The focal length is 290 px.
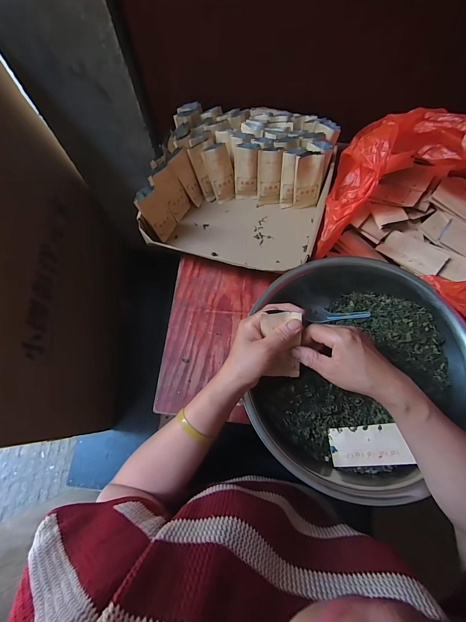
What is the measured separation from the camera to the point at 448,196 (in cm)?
51.4

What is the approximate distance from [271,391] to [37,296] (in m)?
0.570

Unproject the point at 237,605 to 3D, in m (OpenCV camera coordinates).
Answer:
(0.004, 0.217, 0.209)

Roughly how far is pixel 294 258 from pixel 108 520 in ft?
1.581

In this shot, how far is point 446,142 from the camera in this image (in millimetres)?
439

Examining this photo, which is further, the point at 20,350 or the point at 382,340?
the point at 20,350

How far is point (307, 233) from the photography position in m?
0.573

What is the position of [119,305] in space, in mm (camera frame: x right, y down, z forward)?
(-421, -18, 1058)

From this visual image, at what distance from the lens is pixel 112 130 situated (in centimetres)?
70.2

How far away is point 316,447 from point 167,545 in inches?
10.15

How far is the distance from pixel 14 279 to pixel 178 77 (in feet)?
1.812

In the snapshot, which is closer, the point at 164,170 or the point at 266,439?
the point at 266,439

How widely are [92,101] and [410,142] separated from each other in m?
0.658

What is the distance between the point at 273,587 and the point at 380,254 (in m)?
0.511

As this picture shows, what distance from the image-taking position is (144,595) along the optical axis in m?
0.193

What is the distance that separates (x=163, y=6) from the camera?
53.7 cm

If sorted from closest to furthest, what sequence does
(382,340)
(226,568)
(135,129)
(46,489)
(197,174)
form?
1. (226,568)
2. (382,340)
3. (197,174)
4. (135,129)
5. (46,489)

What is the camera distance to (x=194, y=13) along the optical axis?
0.552m

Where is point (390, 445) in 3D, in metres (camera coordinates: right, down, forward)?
(0.219, 0.188, 0.395)

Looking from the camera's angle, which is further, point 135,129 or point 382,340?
point 135,129

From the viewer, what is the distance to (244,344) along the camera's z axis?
13.83 inches

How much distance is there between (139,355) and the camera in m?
1.089

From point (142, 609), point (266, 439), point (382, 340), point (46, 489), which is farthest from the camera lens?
point (46, 489)
